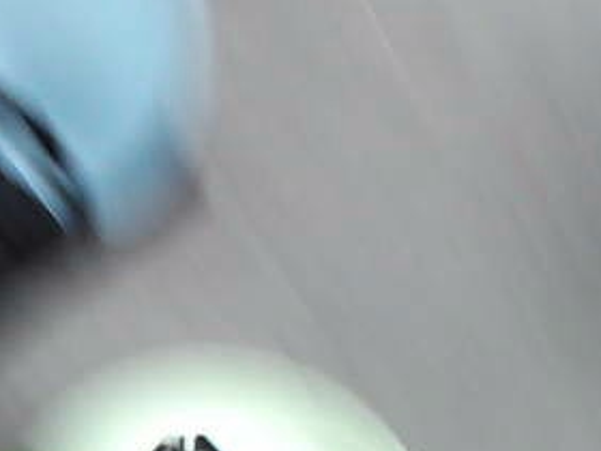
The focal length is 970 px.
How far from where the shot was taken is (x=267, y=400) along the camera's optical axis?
46.9 centimetres

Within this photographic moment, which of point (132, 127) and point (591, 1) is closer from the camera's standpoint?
point (132, 127)

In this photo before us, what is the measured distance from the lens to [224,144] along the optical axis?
583 mm

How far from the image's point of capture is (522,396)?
47.4 cm

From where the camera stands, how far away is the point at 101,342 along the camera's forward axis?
1.629 feet

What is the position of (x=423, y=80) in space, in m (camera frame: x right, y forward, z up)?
(0.075, 0.620, 0.089)

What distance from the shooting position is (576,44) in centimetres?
64.0

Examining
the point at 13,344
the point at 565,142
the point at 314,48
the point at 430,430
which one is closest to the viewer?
the point at 430,430

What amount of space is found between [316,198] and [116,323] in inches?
5.31

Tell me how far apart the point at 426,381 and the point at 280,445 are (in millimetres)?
80

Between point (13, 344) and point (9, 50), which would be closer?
point (13, 344)

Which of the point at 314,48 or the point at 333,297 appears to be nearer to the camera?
the point at 333,297

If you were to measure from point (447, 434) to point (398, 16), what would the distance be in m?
0.31

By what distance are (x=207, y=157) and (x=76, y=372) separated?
15.7cm

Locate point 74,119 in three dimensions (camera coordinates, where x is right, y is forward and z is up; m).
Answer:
(-0.122, 0.519, 0.058)

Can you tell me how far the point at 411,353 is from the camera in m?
0.49

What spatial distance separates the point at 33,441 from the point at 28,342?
56mm

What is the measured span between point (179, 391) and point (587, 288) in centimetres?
21.3

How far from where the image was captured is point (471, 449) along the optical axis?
17.91 inches

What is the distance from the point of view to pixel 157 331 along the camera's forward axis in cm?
49.8

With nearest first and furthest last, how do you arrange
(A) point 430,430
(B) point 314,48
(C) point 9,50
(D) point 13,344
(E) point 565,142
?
1. (A) point 430,430
2. (D) point 13,344
3. (C) point 9,50
4. (E) point 565,142
5. (B) point 314,48

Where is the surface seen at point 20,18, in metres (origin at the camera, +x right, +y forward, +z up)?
(-0.156, 0.536, 0.116)

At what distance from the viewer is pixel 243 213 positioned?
0.55 meters
